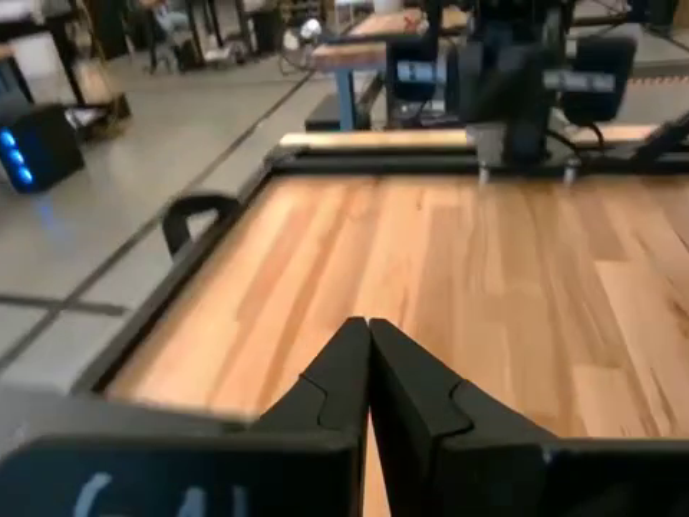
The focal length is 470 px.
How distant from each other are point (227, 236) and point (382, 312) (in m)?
0.254

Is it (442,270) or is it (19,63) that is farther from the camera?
(19,63)

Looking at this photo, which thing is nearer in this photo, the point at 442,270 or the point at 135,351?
the point at 135,351

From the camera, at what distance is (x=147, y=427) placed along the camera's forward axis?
18.3 cm

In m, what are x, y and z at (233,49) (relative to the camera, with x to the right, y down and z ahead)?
(-1.336, -2.503, 5.542)

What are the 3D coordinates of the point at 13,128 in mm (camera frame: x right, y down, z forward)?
(-2200, -864, 3011)

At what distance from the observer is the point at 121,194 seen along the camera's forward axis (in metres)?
3.075

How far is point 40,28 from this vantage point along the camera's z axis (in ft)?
12.263

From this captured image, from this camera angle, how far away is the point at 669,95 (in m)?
2.942

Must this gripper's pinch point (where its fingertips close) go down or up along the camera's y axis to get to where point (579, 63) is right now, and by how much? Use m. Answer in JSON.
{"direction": "up", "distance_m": 0.166}

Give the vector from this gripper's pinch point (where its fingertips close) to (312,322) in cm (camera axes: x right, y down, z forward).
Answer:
(-3.8, 4.0, 33.0)

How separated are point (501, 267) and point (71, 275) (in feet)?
7.811

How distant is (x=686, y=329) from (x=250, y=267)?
0.417 meters

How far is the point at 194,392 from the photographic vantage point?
0.383 m

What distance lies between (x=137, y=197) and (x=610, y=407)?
312.9 centimetres

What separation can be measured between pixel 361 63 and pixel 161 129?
308.2 centimetres

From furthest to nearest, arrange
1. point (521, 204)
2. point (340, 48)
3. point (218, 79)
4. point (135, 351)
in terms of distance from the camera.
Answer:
point (218, 79)
point (340, 48)
point (521, 204)
point (135, 351)

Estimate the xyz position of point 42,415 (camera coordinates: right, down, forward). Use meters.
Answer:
(-0.129, 0.067, 0.193)

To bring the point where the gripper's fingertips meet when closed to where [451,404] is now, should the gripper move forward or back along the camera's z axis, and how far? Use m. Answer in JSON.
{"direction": "back", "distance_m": 0.043}

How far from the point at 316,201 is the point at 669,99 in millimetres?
3124

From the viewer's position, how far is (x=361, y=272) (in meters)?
0.499

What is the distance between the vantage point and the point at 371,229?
573mm

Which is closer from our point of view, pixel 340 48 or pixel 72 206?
pixel 340 48

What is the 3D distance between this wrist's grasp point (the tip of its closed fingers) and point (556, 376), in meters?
0.303

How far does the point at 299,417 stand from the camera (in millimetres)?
61

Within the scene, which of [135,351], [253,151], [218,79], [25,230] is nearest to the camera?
[135,351]

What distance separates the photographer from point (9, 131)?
299.4 cm
